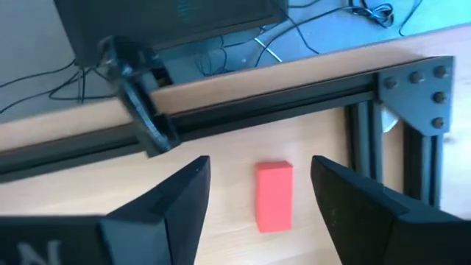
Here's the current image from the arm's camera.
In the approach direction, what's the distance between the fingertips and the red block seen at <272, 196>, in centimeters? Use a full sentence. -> In the gripper's forward direction, the gap from the tips to the red block seen at <272, 196> measures 6.8 cm.
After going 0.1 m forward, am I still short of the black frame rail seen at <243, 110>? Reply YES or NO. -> NO.
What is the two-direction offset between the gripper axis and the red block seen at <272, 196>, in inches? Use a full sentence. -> The alignment correction needed for the red block seen at <272, 196> in the tool frame is 0.8 in to the right and 2.4 in down.
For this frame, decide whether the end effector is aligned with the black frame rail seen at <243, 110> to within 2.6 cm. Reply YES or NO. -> YES.
